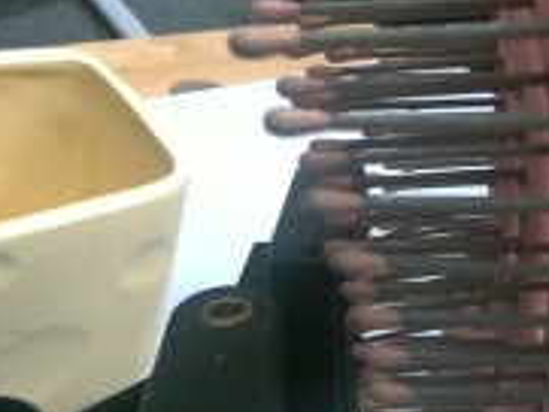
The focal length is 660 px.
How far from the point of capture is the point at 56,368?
8.98 inches

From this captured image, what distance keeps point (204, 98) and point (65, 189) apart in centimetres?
18.9

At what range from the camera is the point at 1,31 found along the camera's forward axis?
154.2 centimetres

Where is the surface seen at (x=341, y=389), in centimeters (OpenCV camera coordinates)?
(0.9, 2.3, 8.4)

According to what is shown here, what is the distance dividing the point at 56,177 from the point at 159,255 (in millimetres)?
71

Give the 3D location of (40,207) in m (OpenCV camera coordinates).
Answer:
(-0.090, 0.000, 0.277)

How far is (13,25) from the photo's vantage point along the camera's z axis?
1568mm

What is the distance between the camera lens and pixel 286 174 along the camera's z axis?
40.8 cm

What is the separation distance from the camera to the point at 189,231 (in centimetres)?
35.4

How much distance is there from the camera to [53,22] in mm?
1621

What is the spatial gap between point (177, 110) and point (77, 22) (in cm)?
133.7

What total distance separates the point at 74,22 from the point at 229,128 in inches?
53.01

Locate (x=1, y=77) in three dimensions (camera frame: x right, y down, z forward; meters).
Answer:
(-0.091, -0.044, 0.239)

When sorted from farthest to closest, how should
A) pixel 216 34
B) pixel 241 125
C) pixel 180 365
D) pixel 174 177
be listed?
pixel 216 34, pixel 241 125, pixel 174 177, pixel 180 365

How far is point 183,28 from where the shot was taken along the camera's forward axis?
5.768 ft

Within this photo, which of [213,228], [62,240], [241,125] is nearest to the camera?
[62,240]

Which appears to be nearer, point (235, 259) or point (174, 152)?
point (174, 152)

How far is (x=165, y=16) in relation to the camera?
5.837ft

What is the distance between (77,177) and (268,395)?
0.733 feet

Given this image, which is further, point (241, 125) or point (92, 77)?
point (241, 125)

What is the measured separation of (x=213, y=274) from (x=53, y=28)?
1420 mm

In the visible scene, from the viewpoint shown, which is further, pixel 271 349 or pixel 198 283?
pixel 198 283

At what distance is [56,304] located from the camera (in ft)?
0.673
